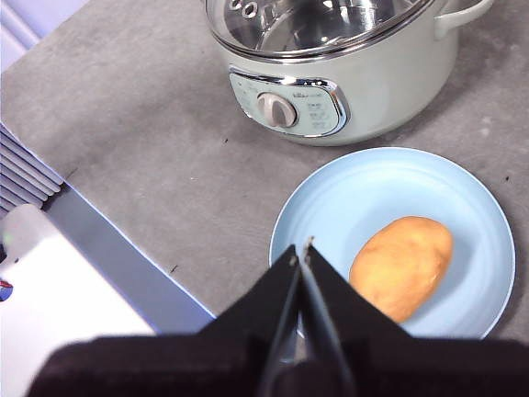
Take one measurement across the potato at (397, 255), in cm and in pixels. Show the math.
Physical size ≈ 5.8 cm
Edge pixels: (373, 235), (435, 288)
Apparent size = sqrt((435 - 373)^2 + (288 - 235)^2) = 82 px
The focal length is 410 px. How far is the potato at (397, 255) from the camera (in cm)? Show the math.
Distance from the camera = focal length * physical size / apparent size = 410 * 5.8 / 82 = 29.0 cm
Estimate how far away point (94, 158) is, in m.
0.53
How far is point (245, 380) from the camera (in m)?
0.05
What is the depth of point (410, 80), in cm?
36.8
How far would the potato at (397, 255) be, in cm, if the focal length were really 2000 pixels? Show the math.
Distance from the camera = focal length * physical size / apparent size = 2000 * 5.8 / 82 = 141.5 cm
